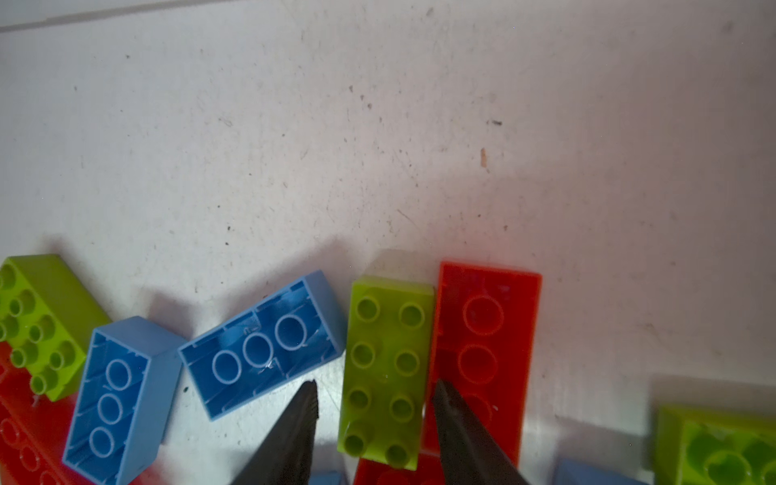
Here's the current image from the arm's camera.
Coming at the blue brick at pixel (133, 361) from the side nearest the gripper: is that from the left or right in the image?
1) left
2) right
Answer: 2) right
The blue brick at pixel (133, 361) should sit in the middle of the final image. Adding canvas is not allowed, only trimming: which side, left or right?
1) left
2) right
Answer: 2) right
